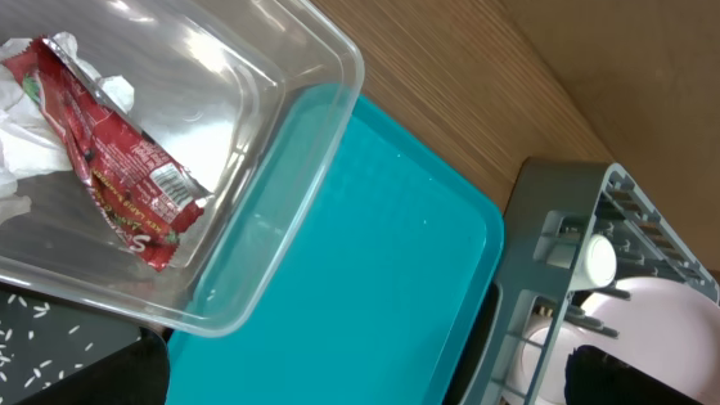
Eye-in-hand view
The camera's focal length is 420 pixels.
Find the left/right offset of the teal tray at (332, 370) relative to the tips of the gripper. Answer in centimeters. Round it.
Answer:
left 3
Forward gap along the gripper's axis between gripper tips and the teal tray (centimeters)? Round it.
Answer:
21
Distance and direction, both horizontal and vertical, from the gripper's aim to the white napkin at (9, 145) (centimeters)? Round it.
Answer:
left 19, up 1
What distance is the red wrapper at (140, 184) from the robot's fingertips (centimeters)? Round it.
Answer:
22
